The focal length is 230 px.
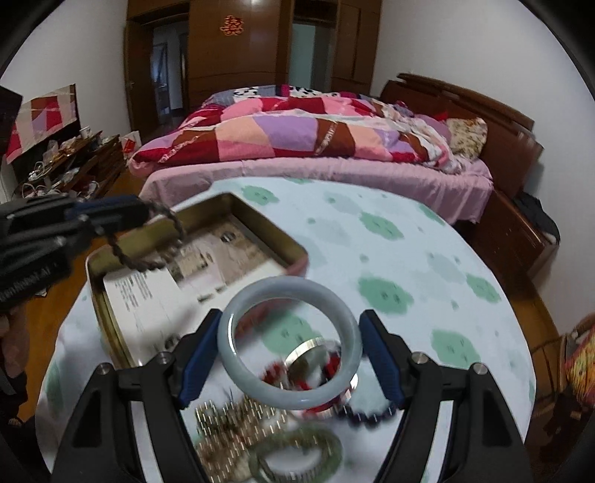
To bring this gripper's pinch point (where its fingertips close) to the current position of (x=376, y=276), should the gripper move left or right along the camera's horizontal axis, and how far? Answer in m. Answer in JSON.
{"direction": "right", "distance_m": 0.099}

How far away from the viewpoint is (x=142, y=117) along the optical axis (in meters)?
2.430

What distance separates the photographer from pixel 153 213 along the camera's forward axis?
0.132 metres

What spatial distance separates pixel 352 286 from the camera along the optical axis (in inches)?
9.47

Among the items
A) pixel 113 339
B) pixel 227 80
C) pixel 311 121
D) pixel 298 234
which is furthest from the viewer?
pixel 227 80

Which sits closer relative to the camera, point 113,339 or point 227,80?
point 113,339

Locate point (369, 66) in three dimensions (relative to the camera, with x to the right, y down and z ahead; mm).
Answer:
(1163, -2741, 2343)

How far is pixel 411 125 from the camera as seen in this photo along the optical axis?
3.668 feet

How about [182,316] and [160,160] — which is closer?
[182,316]

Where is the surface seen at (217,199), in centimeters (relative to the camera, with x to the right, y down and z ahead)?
(-9.2, -6.8, 27.1)

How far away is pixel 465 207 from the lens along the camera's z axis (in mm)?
1030

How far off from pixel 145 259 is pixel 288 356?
0.196m

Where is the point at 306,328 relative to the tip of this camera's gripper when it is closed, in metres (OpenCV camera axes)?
(0.014, 0.033, 0.076)

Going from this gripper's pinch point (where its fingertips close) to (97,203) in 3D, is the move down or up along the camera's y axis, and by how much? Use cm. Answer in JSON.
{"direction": "up", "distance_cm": 6.9}

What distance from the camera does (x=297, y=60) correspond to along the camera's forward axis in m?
2.723

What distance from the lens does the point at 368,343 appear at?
9.5cm

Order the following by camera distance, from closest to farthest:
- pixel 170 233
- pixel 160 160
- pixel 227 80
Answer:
pixel 170 233 < pixel 160 160 < pixel 227 80

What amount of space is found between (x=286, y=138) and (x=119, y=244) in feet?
2.461

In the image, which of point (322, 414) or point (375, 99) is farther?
point (375, 99)

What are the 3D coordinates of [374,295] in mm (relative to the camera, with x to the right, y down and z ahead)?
(91, 45, 233)

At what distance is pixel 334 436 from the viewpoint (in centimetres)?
12.5

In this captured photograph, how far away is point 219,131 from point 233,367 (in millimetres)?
898

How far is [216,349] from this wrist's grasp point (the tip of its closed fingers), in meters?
0.049

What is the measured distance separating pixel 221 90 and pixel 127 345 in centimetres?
329.1

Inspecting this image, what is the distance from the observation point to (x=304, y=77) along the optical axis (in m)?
2.975

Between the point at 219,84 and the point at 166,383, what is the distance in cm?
335.6

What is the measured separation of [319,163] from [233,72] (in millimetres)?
2625
